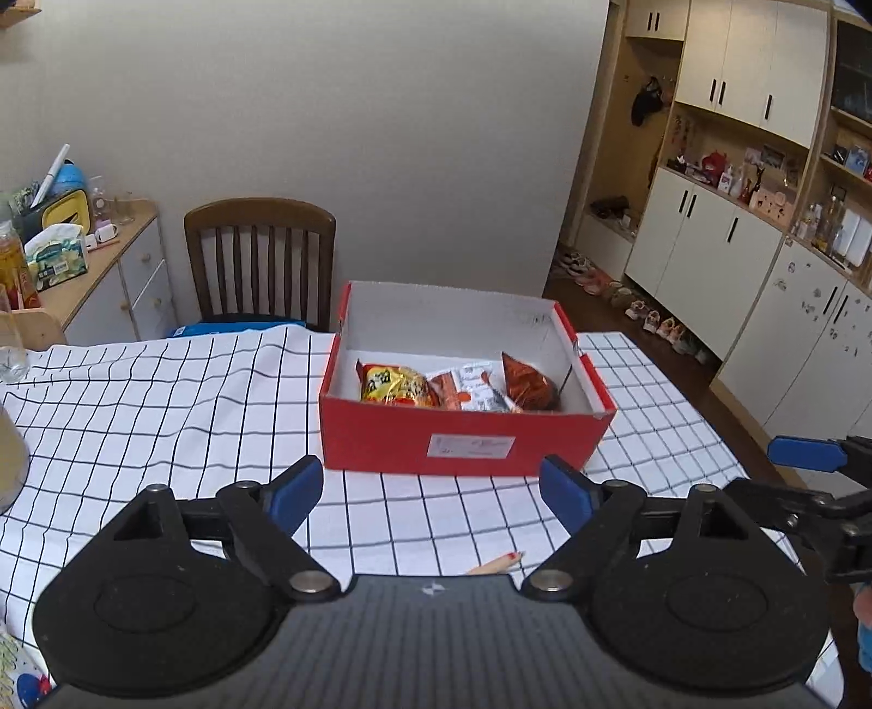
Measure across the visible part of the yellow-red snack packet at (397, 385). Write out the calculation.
Actual size ≈ 8.0 cm
Edges: (360, 382), (432, 388)
Size in the image = √((432 − 360)² + (388 − 382)²) = 72 px
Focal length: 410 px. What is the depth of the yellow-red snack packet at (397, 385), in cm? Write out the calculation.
Distance = focal length × actual size ÷ size in the image = 410 × 8.0 ÷ 72 = 45.6 cm
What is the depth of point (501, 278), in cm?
140.2
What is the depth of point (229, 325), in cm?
107.5
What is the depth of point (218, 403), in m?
0.435
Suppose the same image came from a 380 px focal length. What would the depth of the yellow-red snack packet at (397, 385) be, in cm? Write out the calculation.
Distance = focal length × actual size ÷ size in the image = 380 × 8.0 ÷ 72 = 42.2 cm
